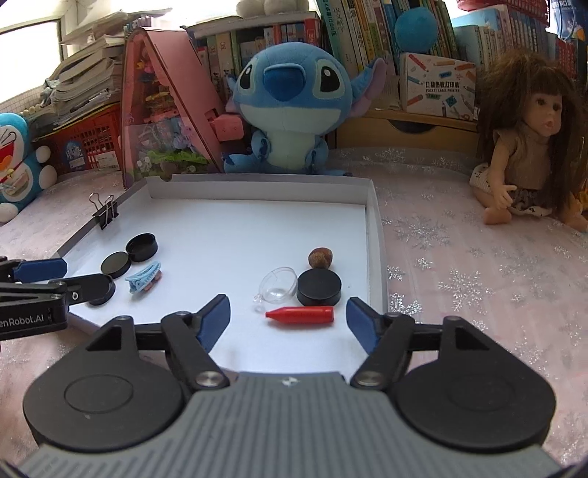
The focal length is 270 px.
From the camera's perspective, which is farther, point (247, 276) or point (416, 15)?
point (416, 15)

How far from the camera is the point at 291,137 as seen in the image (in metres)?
0.307

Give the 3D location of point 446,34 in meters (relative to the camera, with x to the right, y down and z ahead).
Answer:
(0.256, -0.331, 0.306)

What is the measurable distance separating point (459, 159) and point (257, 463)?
17.33 inches

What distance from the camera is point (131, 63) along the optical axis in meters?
0.261

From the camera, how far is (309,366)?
15.4 centimetres

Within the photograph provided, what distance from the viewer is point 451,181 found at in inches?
13.44

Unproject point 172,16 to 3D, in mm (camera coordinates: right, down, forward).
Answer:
(-247, -455, 394)

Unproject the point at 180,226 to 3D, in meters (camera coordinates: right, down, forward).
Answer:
(-0.122, -0.009, 0.285)

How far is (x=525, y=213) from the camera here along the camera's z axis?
263 mm

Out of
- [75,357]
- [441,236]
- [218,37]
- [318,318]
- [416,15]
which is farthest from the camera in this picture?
[218,37]

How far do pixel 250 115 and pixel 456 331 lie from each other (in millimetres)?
307

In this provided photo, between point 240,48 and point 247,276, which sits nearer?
point 247,276

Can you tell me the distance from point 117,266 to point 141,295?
0.158 ft

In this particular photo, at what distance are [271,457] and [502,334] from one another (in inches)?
7.96

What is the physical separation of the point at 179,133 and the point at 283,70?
6.56 inches

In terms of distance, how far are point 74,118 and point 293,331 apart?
56.6 cm

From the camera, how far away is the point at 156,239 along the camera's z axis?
268 millimetres

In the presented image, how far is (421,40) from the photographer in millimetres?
296

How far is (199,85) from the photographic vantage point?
0.332 m

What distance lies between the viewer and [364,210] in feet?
0.945

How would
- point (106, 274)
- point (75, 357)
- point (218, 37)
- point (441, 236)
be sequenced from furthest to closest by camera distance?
point (218, 37), point (441, 236), point (106, 274), point (75, 357)

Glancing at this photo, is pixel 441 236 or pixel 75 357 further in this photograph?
pixel 441 236
